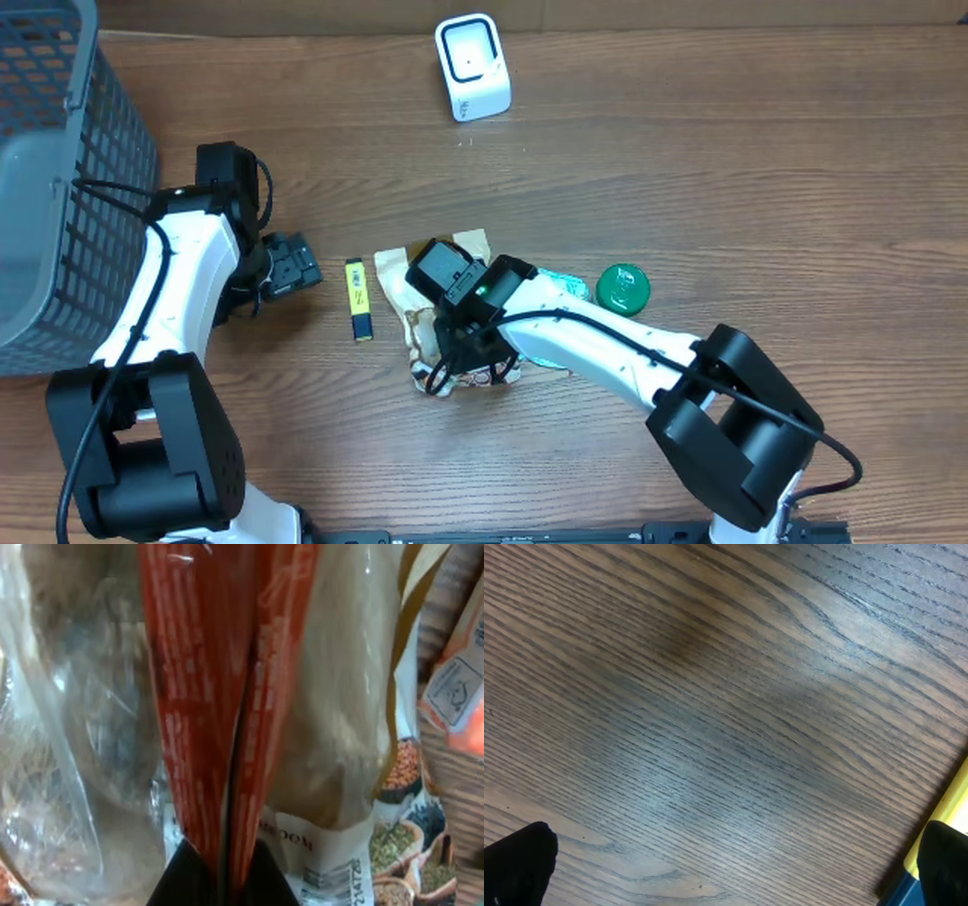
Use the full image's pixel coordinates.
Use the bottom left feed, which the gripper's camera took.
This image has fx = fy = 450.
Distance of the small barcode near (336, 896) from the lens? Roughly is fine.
Looks like 10 cm.
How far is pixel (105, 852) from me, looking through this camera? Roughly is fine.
Approximately 10 cm.
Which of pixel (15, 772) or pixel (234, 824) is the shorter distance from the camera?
Pixel (234, 824) is closer.
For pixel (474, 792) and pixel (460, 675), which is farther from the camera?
That would be pixel (474, 792).
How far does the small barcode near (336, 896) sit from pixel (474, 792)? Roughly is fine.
Looks like 5 cm.
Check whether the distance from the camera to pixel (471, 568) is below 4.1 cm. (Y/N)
N
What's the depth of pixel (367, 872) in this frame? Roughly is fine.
9 cm, roughly.
